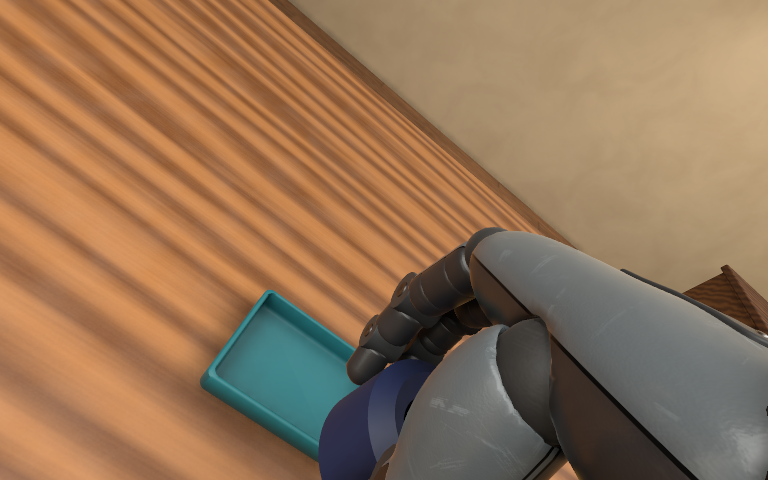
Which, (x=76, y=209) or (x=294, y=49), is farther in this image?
(x=294, y=49)

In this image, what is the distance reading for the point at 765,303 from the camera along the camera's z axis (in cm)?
228.9

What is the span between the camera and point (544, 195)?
127.82 inches

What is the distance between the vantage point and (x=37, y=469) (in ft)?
0.894

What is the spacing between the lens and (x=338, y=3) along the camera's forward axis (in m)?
2.865

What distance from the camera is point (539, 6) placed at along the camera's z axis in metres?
2.580

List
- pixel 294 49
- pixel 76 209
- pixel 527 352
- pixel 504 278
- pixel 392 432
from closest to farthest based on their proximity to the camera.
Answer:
1. pixel 527 352
2. pixel 504 278
3. pixel 392 432
4. pixel 76 209
5. pixel 294 49

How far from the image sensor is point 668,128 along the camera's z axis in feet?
9.084

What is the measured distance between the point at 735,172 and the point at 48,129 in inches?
141.91

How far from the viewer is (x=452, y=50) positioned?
2844 millimetres

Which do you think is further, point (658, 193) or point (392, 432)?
point (658, 193)

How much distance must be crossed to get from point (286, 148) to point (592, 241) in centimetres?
327.5

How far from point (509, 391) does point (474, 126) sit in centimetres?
319.5

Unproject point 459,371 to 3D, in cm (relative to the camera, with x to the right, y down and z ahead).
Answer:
(1.6, 2.7, 8.7)

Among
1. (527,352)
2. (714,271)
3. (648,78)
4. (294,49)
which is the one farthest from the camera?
(714,271)

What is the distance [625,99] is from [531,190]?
2.802ft

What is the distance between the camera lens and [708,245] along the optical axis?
10.278ft

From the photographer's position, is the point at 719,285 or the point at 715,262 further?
the point at 715,262

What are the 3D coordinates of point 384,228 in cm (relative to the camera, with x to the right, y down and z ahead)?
(0.1, -1.8, 65.4)

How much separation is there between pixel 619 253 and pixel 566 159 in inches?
36.74

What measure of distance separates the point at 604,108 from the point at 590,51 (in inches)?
15.19

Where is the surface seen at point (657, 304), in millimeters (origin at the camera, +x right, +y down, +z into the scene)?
(47, 11, 72)

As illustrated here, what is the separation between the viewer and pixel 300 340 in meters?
0.441
